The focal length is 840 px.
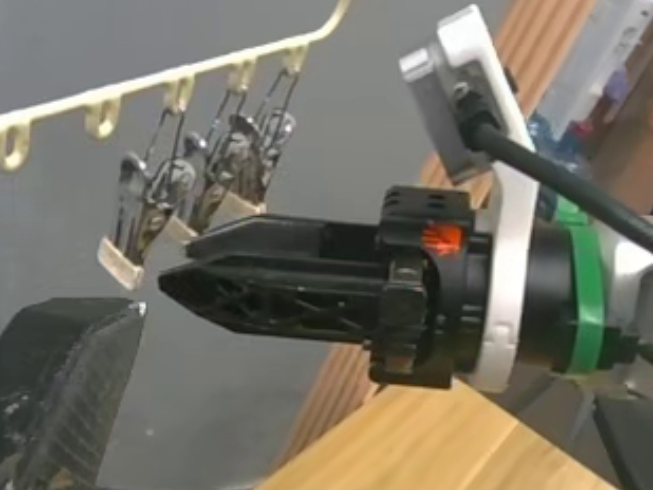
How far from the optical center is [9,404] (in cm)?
6.8

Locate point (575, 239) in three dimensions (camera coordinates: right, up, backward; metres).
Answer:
(0.076, 0.001, -0.252)

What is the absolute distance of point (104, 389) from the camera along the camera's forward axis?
0.084m

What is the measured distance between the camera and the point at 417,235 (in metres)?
0.252

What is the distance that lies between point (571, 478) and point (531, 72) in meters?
0.337

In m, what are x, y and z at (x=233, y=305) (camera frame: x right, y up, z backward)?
(-0.029, -0.019, -0.257)

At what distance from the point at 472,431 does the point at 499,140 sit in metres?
0.474

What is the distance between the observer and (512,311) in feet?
0.794

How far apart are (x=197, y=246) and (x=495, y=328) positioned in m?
0.093

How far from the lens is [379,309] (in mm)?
246

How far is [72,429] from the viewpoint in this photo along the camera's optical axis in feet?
0.239

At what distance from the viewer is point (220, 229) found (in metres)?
0.260

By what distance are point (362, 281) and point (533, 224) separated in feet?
0.179

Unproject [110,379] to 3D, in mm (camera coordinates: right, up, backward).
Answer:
(-23, -14, -86)

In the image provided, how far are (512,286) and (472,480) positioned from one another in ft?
1.296

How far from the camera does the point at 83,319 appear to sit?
3.22 inches

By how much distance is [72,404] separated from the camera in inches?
2.86
